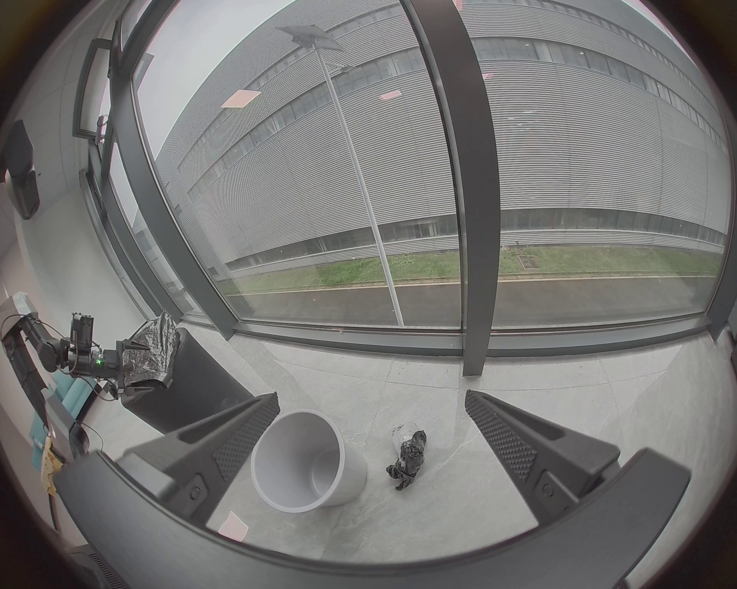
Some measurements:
I'm trying to tell which is farther from the camera, the point at (417, 232) or the point at (418, 119).
=> The point at (417, 232).
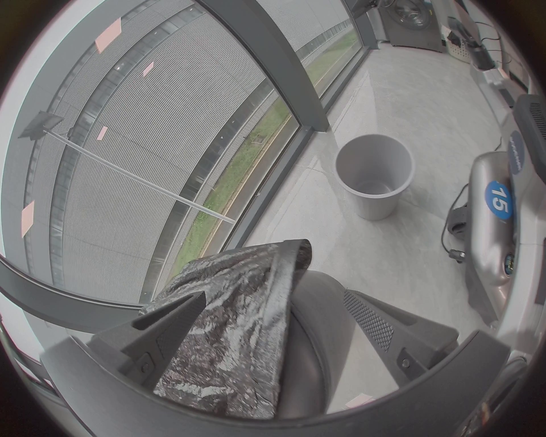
I'm trying to tell which is farther from the camera, the point at (373, 251) or the point at (286, 152).
=> The point at (286, 152).
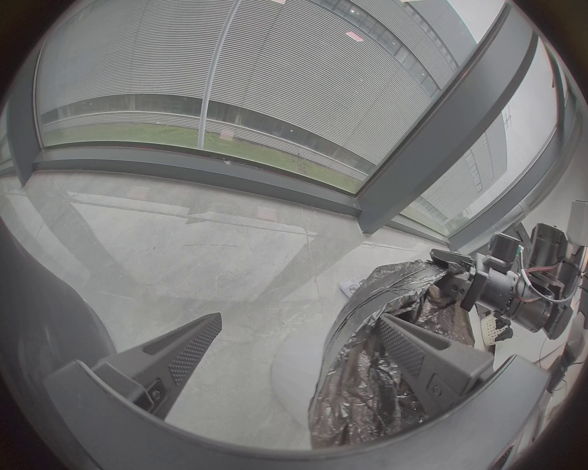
I'm trying to tell which is farther from the camera, the point at (279, 242) or the point at (412, 235).
=> The point at (412, 235).
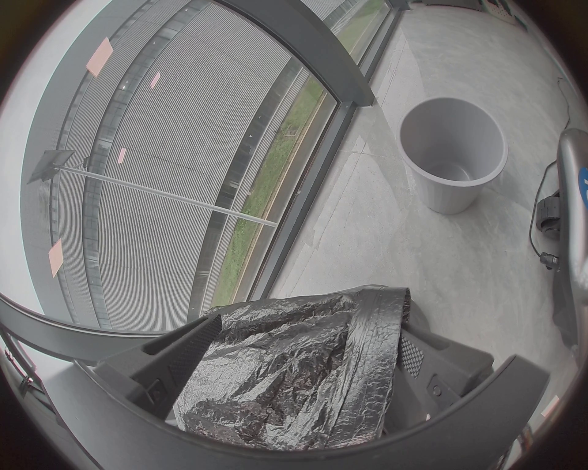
I'm trying to tell which is farther from the camera, the point at (233, 252) or the point at (182, 173).
=> The point at (233, 252).
